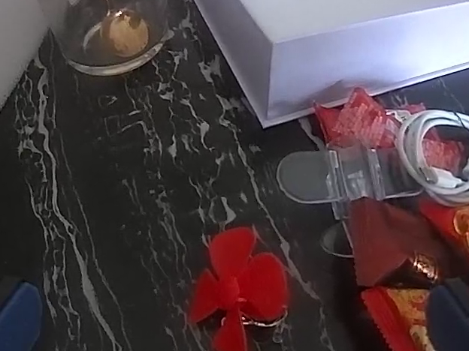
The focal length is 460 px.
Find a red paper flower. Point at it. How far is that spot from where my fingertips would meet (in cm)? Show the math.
Where the fingertips would meet: at (234, 260), depth ≈ 13.1 cm
Red paper flower: at (249, 286), depth ≈ 18.7 cm
Forward = object depth − fingertip depth = 18.7 − 13.1 = 5.6 cm
Right of the fingertips ≈ 0.6 cm
Down from the fingertips ≈ 2.7 cm
Total distance = √(forward² + right² + down²) = √(5.6² + 0.6² + 2.7²) = 6.2 cm
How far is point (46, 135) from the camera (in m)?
0.251
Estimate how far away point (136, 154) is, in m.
0.244
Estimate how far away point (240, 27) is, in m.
0.244
